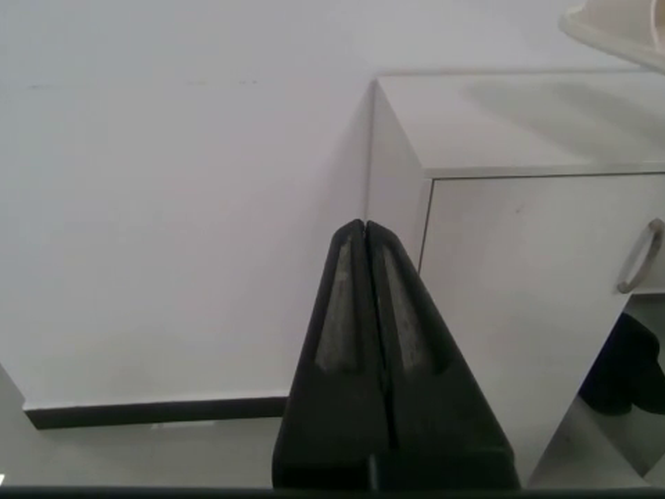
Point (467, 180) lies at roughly 403 mm from the camera.
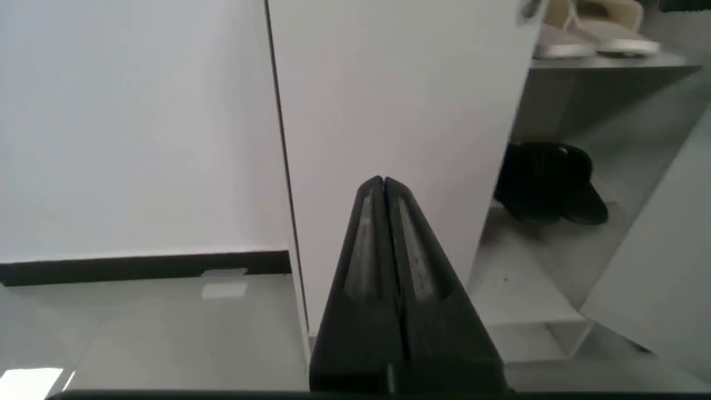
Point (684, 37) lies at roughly 450 mm from the camera.
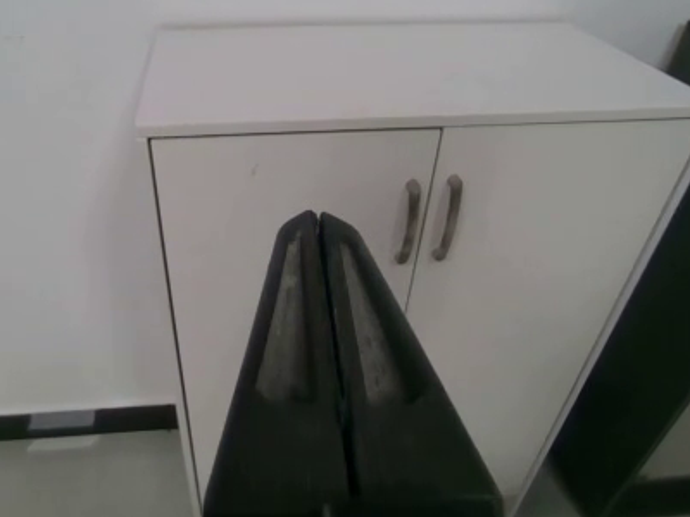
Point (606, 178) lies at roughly 587 mm from the camera.
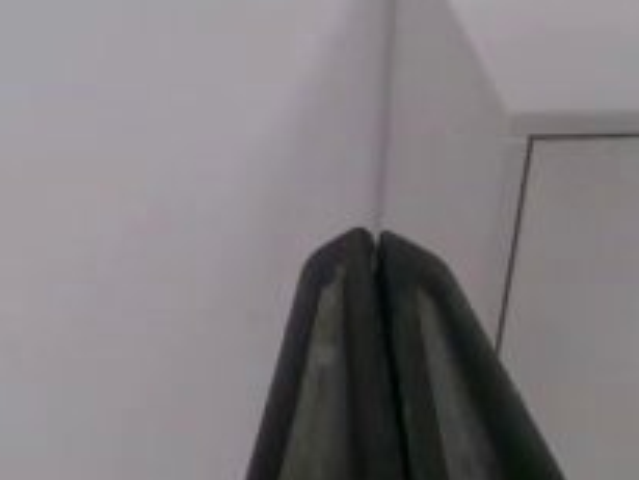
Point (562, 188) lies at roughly 417 mm from the camera.
